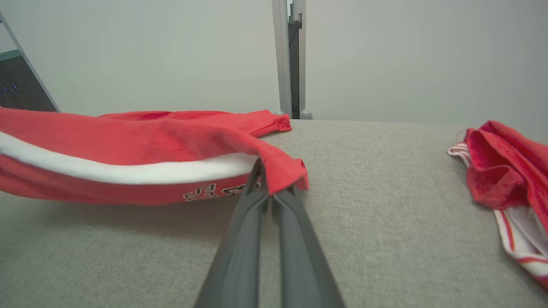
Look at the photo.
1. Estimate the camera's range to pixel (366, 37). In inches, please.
20.4 in.
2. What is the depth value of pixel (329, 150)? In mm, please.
261 mm.
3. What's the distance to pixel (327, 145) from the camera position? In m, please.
0.271 m.
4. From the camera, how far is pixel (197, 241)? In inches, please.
6.4 in.
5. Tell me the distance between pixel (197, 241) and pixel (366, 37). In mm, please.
603 mm.
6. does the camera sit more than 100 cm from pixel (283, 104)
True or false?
False.
